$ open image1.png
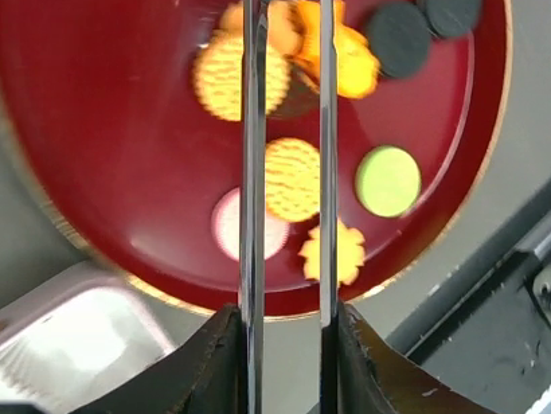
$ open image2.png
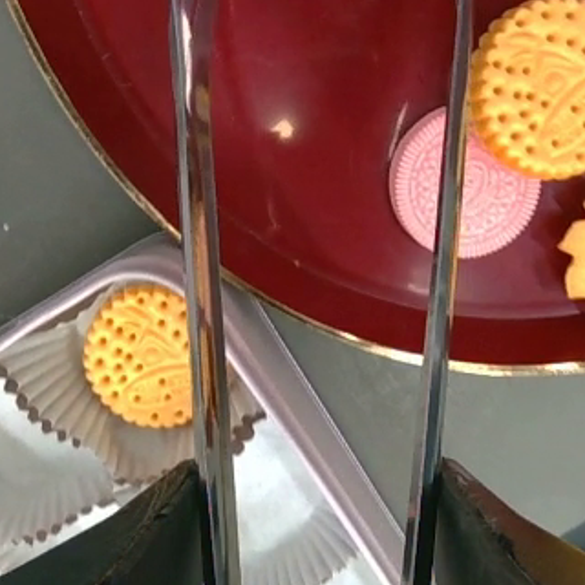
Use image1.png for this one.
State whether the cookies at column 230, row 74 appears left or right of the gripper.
Left

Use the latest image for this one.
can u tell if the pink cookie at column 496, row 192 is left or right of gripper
Right

